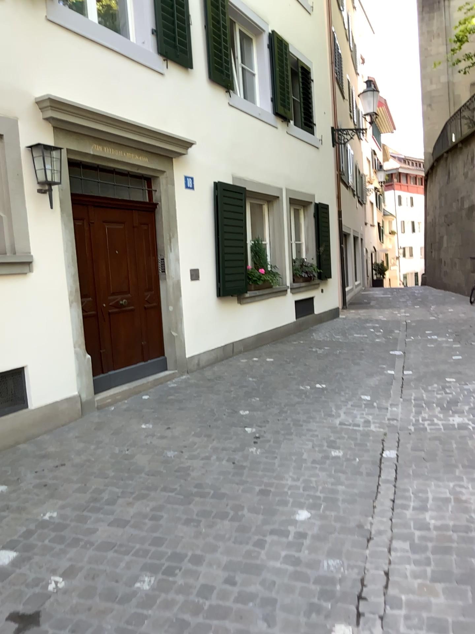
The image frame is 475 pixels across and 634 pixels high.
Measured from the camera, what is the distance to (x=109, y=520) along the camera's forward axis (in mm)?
2959

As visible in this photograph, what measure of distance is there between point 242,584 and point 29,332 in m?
2.89

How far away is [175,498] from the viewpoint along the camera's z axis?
3.21 meters

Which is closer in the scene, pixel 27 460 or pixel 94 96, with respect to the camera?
pixel 27 460

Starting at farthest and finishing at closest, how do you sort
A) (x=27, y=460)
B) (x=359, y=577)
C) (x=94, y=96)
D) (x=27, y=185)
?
(x=94, y=96), (x=27, y=185), (x=27, y=460), (x=359, y=577)

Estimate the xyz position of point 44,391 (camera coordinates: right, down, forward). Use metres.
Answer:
(-1.66, 0.65, 4.52)

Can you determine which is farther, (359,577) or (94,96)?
(94,96)

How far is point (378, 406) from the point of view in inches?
192

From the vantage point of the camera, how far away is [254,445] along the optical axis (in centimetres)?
403

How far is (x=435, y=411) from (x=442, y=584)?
2.50 metres

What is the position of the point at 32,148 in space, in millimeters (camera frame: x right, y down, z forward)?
(-1721, -1388, 4398)

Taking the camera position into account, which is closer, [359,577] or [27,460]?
[359,577]

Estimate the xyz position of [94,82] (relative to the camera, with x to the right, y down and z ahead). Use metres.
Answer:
(-1.32, -2.14, 4.83)

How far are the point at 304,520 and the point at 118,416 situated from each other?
7.81 feet

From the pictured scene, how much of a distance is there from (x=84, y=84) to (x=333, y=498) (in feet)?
13.3

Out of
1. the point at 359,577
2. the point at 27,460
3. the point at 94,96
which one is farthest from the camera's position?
the point at 94,96

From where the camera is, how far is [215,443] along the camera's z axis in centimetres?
410

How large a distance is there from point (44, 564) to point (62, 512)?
49 cm

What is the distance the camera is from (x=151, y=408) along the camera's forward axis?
16.3ft

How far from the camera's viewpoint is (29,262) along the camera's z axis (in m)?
4.36

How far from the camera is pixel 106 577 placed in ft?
8.06

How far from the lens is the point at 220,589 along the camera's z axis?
2.35 metres

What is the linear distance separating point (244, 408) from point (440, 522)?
92.9 inches
